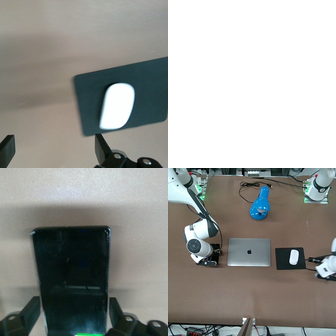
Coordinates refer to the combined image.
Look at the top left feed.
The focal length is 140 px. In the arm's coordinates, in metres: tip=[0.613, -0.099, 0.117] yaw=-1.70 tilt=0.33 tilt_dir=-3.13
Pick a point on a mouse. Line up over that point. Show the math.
Mouse: at (117, 106)
Spot straight below the gripper: (55, 91)
Gap right in the picture ≈ 0.125 m
Gap up in the picture ≈ -0.030 m
Picture right, in the arm's axes = (cos(yaw), sin(yaw)) = (cos(-1.70), sin(-1.70)) = (-0.129, -0.992)
Picture up, in the arm's axes = (-sin(yaw), cos(yaw)) = (0.992, -0.129)
Move = gap right · picture right + gap up · picture up = 0.125 · (-0.129, -0.992) + (-0.030) · (0.992, -0.129) = (-0.046, -0.120) m
Goal = tip + move = (0.613, -0.099) + (-0.046, -0.120) = (0.567, -0.219) m
Length of the move = √((-0.046)² + (-0.120)²) = 0.129 m
Lined up before the move (within 0.02 m)? 0.129 ≥ 0.02, so no
